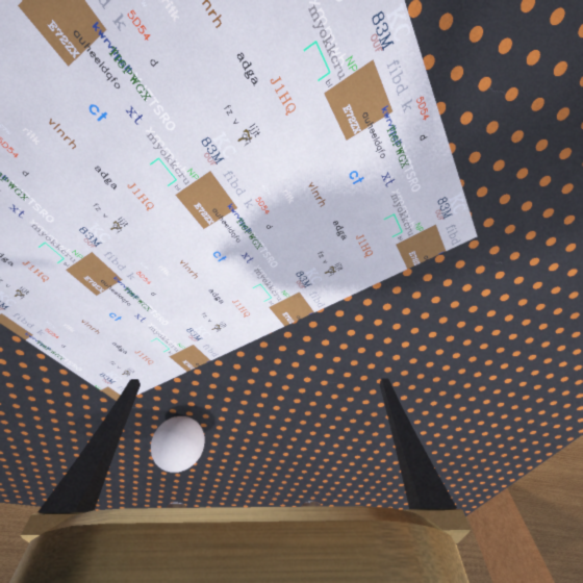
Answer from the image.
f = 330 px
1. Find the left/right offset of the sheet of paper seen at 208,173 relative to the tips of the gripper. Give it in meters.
0.03 to the left
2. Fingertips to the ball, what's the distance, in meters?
0.16
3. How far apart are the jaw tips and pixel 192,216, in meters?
0.10
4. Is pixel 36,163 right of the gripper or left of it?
left
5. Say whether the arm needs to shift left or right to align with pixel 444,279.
right
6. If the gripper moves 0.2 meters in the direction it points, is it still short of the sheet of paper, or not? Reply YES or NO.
NO
